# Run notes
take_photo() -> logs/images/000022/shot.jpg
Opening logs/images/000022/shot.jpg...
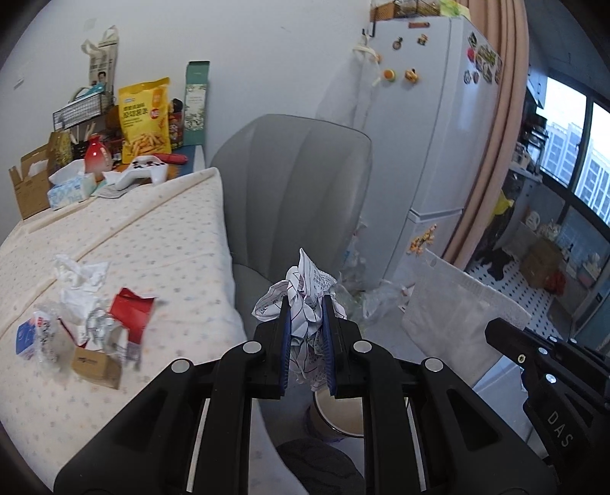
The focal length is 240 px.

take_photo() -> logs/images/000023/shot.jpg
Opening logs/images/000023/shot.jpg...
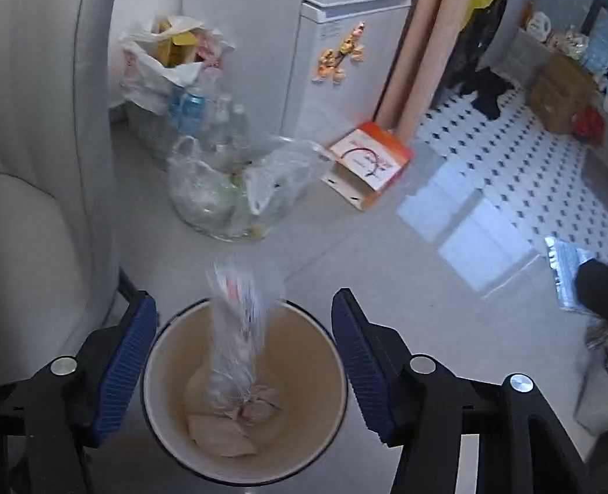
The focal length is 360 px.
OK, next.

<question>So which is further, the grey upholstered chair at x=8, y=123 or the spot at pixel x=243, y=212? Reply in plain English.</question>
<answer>Of the grey upholstered chair at x=8, y=123 and the spot at pixel x=243, y=212, the more distant from the viewpoint is the spot at pixel x=243, y=212.</answer>
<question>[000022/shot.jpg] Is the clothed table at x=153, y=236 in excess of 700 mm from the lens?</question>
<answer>No.</answer>
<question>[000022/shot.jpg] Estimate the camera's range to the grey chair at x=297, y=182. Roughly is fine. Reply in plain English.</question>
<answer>The distance between the camera and the grey chair at x=297, y=182 comes out to 571 mm.</answer>
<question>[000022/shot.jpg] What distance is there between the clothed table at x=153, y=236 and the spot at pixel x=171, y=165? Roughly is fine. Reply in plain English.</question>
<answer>The real-world distance between the clothed table at x=153, y=236 and the spot at pixel x=171, y=165 is approximately 382 mm.</answer>
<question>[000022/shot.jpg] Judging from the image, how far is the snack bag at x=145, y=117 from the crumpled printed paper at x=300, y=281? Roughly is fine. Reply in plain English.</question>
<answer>The crumpled printed paper at x=300, y=281 lies at a distance from the snack bag at x=145, y=117 of about 822 mm.</answer>
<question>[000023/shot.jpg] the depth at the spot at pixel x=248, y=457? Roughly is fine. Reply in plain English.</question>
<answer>The estimated depth of the spot at pixel x=248, y=457 from the camera is 523 mm.</answer>
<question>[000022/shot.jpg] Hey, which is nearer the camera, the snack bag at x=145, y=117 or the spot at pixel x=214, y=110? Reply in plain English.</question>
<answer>Looking at the snack bag at x=145, y=117 and the spot at pixel x=214, y=110, the camera sits closer to the snack bag at x=145, y=117.</answer>
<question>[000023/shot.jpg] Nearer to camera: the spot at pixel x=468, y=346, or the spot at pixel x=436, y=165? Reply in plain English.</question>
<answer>Comparing the spot at pixel x=468, y=346 with the spot at pixel x=436, y=165, the nearer to the camera is the spot at pixel x=468, y=346.</answer>
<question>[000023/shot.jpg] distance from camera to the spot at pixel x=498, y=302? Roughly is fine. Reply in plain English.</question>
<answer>Measured from the camera, the spot at pixel x=498, y=302 is 1064 mm away.</answer>
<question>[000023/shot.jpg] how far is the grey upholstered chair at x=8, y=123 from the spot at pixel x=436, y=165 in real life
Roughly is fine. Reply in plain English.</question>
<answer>A string stretched from the spot at pixel x=436, y=165 to the grey upholstered chair at x=8, y=123 would measure 1379 mm.</answer>
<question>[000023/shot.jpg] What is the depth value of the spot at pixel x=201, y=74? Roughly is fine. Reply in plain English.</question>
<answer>The camera sees the spot at pixel x=201, y=74 at a depth of 818 mm.</answer>
